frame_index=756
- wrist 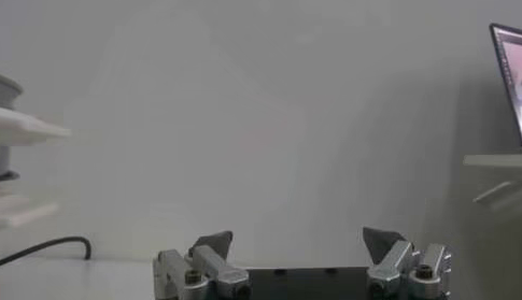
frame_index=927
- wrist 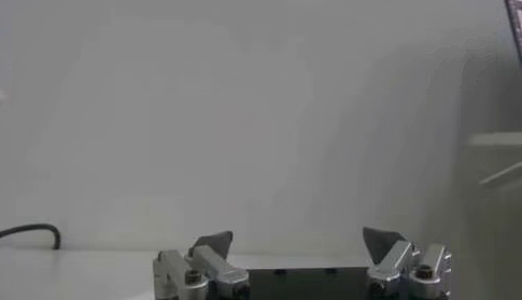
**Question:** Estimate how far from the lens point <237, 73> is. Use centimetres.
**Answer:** 54.0

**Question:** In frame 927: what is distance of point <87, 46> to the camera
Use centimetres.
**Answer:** 50.7

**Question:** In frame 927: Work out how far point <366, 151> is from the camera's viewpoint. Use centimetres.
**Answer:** 57.9

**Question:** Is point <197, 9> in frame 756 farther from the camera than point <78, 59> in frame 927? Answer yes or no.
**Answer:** yes

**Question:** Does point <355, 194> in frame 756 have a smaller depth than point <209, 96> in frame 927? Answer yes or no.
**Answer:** no

